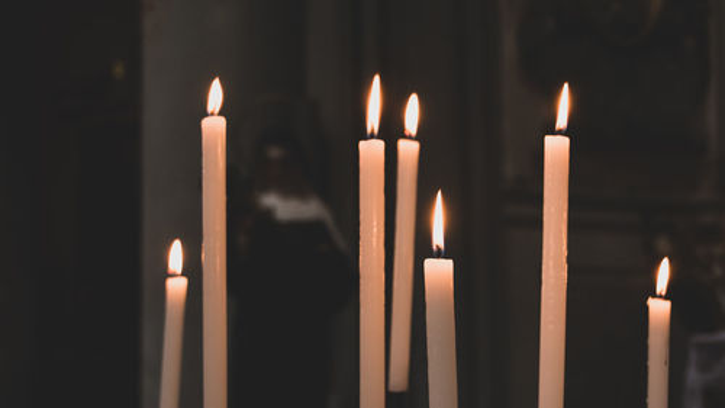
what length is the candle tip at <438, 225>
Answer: Best guess, 3.5 cm.
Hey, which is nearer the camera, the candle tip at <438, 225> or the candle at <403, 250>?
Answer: Should be the candle tip.
